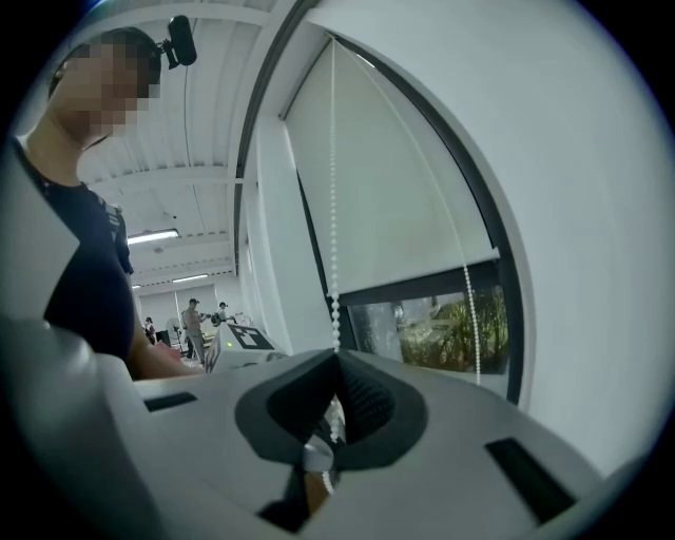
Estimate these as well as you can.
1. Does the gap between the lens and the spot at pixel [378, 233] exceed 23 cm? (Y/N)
Y
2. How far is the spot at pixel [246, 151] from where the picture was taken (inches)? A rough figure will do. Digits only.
53
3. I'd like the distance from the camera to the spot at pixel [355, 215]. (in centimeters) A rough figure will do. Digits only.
61
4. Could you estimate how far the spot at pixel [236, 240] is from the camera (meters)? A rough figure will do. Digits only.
3.29
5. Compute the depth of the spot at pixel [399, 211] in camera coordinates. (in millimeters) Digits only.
468
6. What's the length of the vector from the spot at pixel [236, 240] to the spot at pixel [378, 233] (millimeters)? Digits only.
3769
